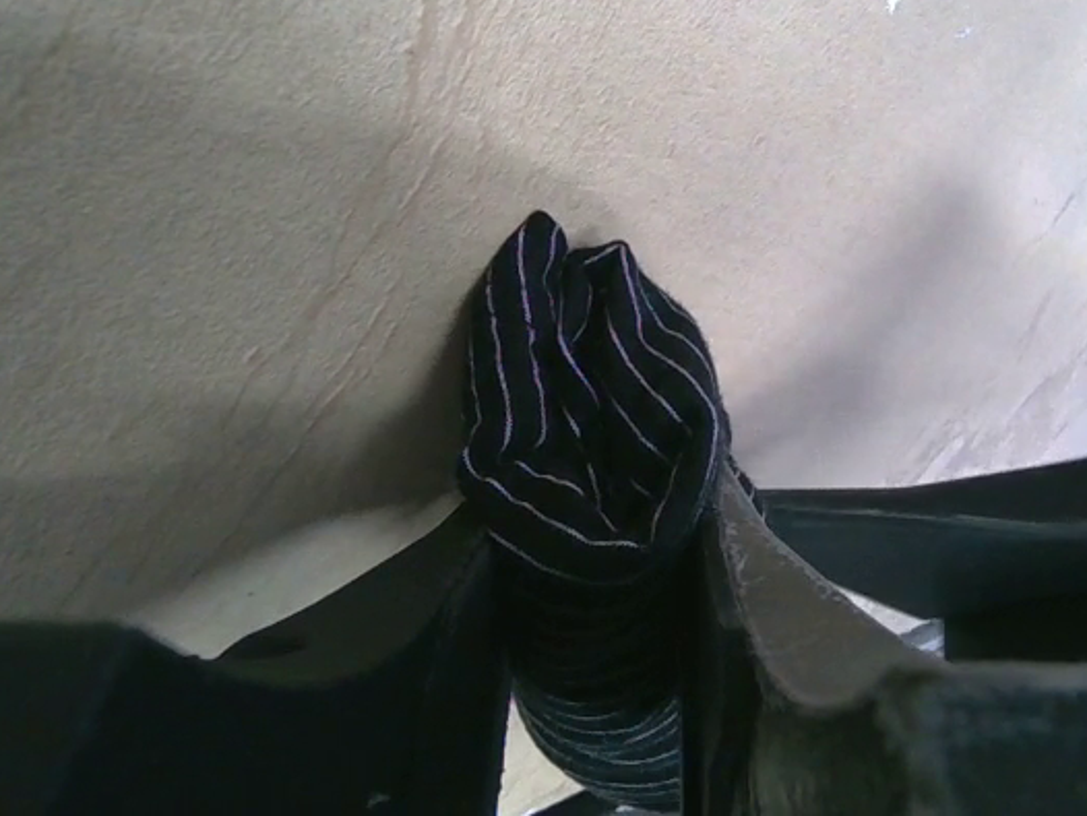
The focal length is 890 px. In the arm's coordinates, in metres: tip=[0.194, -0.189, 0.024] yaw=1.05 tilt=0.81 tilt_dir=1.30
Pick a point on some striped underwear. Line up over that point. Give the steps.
Striped underwear: pixel (592, 405)
Where the gripper would land: (538, 415)
Offset right in the image ≈ -0.004 m
Offset up in the image ≈ 0.017 m
Image right, in the arm's axes = (cos(yaw), sin(yaw)) = (cos(1.05), sin(1.05)) = (0.498, 0.867)
Image up, in the arm's axes = (-sin(yaw), cos(yaw)) = (-0.867, 0.498)
Move = offset right × image right + offset up × image up = -0.004 × (0.498, 0.867) + 0.017 × (-0.867, 0.498) = (-0.017, 0.005) m
Target = tip + move = (0.194, -0.189) + (-0.017, 0.005) = (0.177, -0.184) m
Distance to move = √((-0.017)² + 0.005²) = 0.018 m
Lined up before the move (within 0.02 m)? 0.018 < 0.02, so yes
